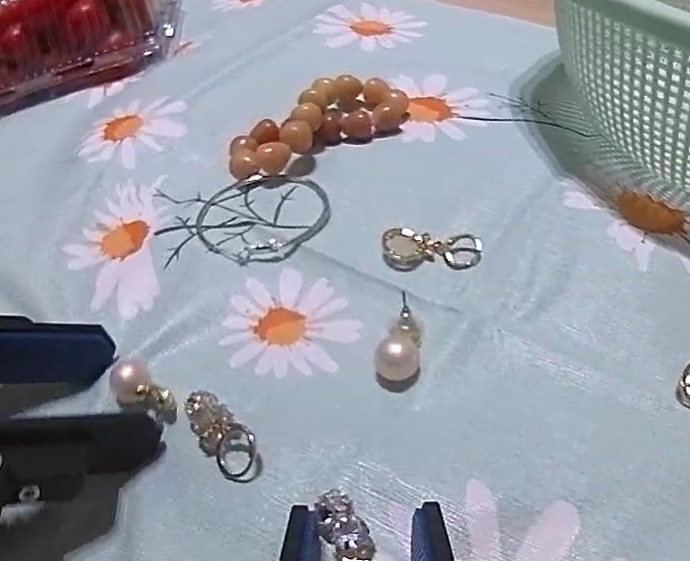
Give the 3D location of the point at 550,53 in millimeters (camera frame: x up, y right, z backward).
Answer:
(122, 105, -292)

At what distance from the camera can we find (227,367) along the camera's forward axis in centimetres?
15.8

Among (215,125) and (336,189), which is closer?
(336,189)

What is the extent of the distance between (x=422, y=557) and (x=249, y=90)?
23.0 centimetres

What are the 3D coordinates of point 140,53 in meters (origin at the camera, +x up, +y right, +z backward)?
(0.137, -0.118, -0.329)

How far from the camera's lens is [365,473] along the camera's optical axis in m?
0.13

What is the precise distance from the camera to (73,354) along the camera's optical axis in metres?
0.15

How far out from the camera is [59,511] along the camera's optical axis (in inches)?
4.97

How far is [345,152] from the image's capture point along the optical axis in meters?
0.23

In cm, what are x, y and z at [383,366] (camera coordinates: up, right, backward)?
(-2.2, 1.0, -15.4)

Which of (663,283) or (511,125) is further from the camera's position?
(511,125)

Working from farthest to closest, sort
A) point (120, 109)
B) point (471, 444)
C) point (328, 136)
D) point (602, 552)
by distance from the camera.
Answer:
point (120, 109)
point (328, 136)
point (471, 444)
point (602, 552)

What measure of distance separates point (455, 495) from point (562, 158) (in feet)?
0.48

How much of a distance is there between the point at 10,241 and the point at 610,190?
8.67 inches

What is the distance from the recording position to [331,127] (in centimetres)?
23.4

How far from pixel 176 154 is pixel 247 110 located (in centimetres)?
4.0

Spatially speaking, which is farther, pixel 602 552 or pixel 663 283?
pixel 663 283

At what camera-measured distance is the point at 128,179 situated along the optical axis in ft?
0.75

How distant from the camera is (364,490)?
127mm

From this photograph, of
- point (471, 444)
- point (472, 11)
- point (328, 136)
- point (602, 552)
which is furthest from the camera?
point (472, 11)

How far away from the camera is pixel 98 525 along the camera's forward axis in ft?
0.41

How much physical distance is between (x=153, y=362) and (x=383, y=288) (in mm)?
69

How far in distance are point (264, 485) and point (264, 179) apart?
125 mm
